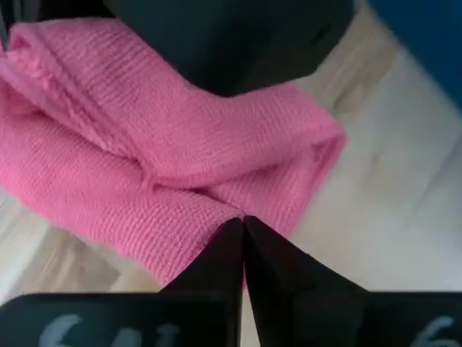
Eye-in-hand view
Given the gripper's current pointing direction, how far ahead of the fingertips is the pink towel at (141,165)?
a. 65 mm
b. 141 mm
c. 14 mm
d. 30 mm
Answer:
c
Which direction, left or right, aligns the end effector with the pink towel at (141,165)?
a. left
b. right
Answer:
a
